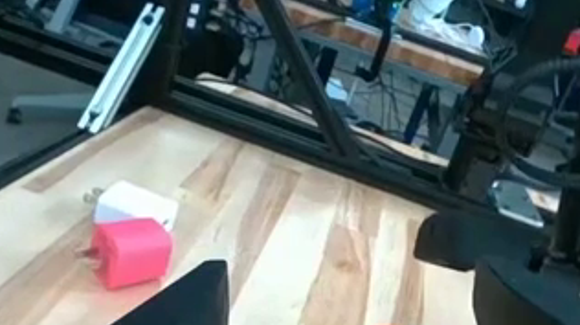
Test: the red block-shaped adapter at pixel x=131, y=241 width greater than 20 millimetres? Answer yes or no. yes
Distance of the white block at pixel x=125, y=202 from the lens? 41.9 centimetres
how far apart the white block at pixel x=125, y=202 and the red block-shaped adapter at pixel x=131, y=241 6.2 centimetres
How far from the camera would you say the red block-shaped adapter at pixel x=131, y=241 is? 36.5 centimetres
